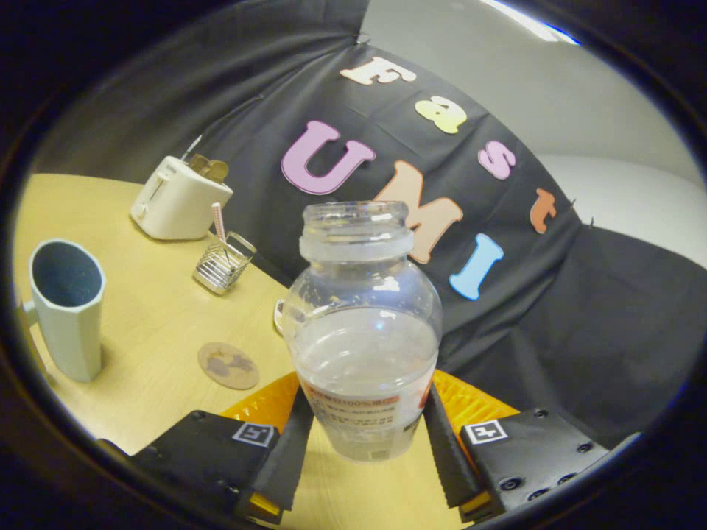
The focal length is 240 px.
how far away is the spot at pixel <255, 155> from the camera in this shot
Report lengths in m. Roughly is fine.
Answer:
0.81
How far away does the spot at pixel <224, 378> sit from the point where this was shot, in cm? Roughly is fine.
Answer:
20
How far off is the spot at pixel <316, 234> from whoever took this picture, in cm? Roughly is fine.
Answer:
8
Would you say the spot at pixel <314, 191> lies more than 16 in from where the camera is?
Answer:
yes
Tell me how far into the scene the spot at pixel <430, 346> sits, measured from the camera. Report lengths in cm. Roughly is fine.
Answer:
9
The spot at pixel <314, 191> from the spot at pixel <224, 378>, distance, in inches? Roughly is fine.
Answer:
30
